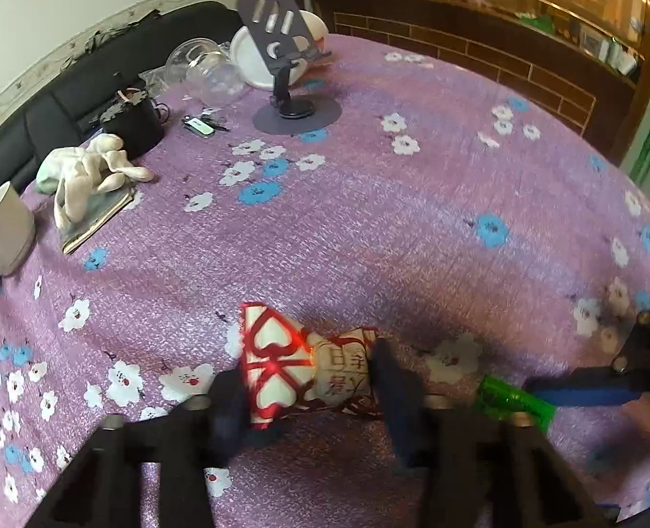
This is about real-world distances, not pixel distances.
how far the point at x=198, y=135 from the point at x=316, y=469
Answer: Roughly 27.4 centimeters in a straight line.
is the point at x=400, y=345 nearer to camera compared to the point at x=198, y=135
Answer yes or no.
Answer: yes
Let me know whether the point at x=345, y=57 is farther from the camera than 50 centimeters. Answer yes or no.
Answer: no
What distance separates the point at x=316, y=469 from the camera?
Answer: The camera is 9.6 centimeters from the point at x=316, y=469.
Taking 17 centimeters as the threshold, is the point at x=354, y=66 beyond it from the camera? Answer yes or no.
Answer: yes
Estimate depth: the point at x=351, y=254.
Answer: That's 15.5 centimeters.
